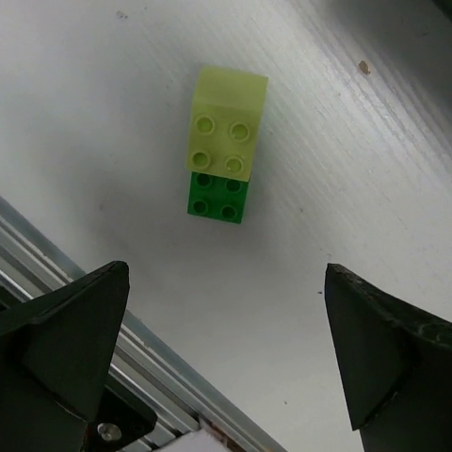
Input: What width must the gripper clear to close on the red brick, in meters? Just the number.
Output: Not in this picture.
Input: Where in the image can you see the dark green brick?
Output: (217, 196)
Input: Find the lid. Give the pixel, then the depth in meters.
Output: No lid in this image.
